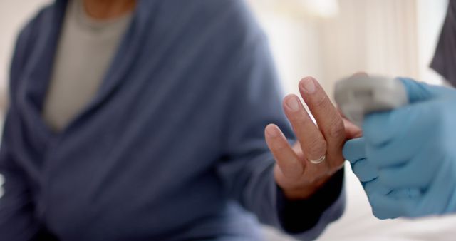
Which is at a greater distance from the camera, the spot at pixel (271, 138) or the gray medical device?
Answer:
the spot at pixel (271, 138)
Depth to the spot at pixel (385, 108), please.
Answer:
around 0.512 meters
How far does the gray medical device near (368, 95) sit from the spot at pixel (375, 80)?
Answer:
around 0.015 meters
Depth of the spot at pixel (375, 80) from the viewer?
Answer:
around 0.502 meters
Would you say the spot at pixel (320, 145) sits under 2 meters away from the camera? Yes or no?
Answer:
yes
